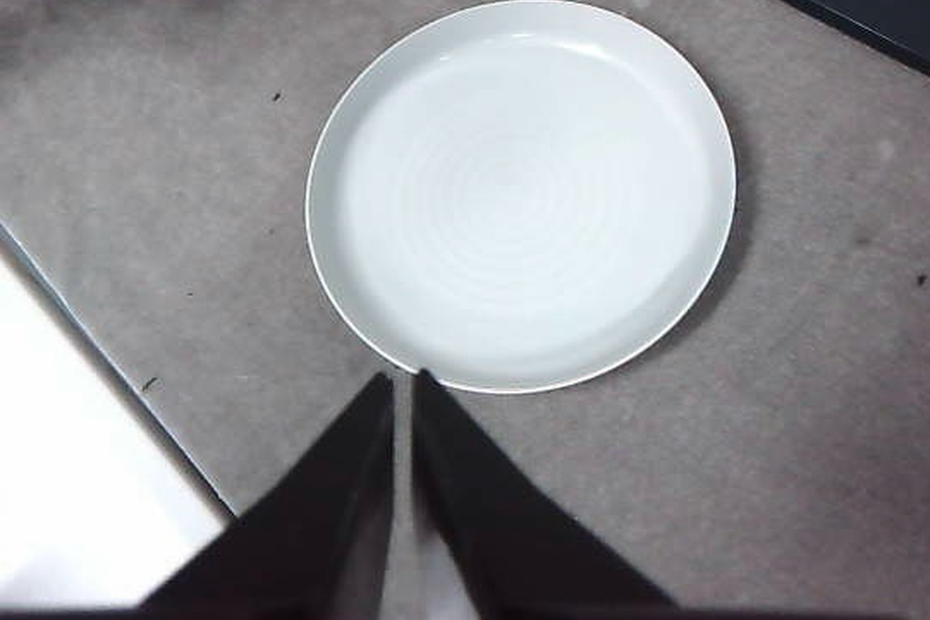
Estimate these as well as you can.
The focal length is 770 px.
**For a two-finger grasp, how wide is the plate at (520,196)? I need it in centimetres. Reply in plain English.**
The breadth of the plate at (520,196) is about 18 centimetres.

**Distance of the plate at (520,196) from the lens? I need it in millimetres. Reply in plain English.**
Relative to the camera, the plate at (520,196) sits at a depth of 349 millimetres.

